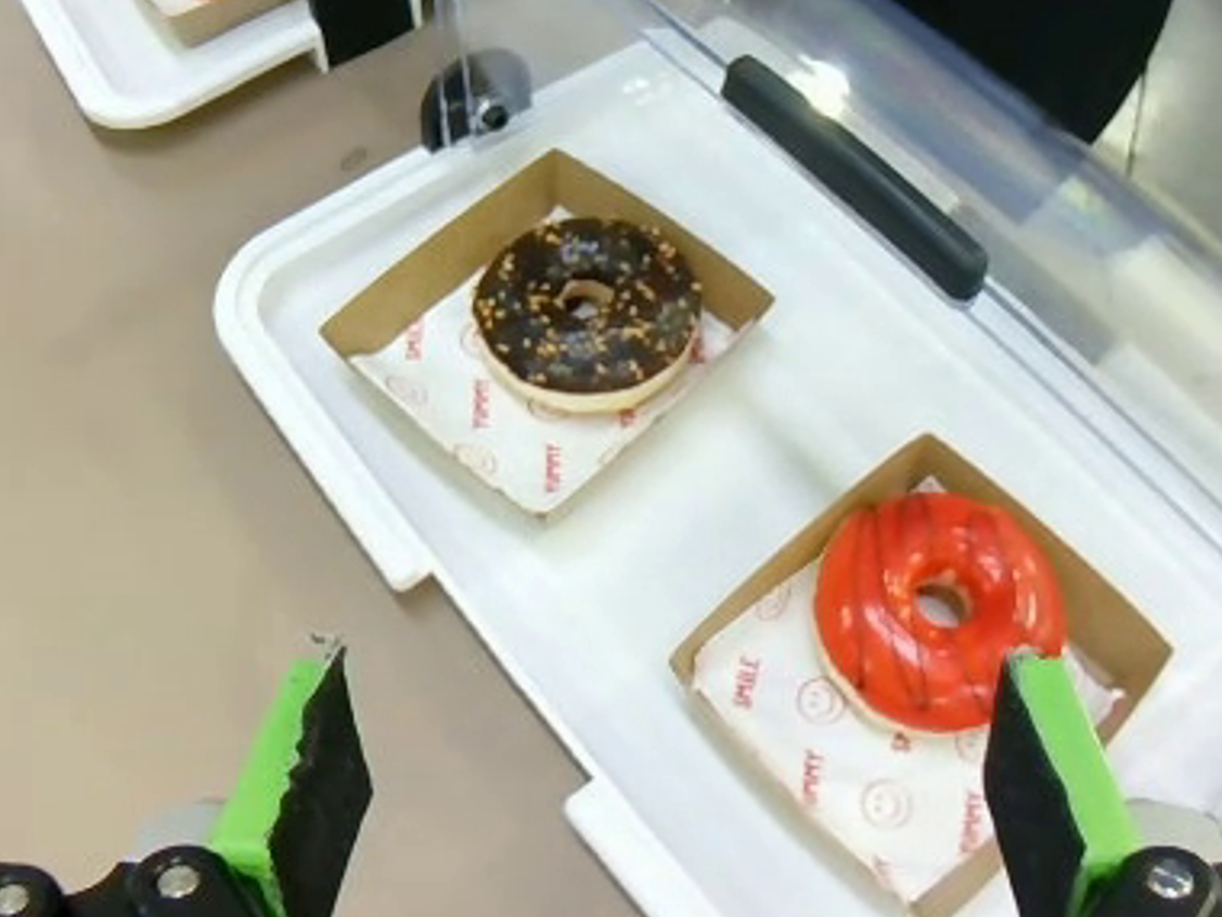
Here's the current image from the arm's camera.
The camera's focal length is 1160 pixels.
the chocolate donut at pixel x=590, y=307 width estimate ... 93 mm
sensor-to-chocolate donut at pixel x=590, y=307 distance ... 478 mm
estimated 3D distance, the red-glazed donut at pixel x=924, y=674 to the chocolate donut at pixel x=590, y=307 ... 200 mm
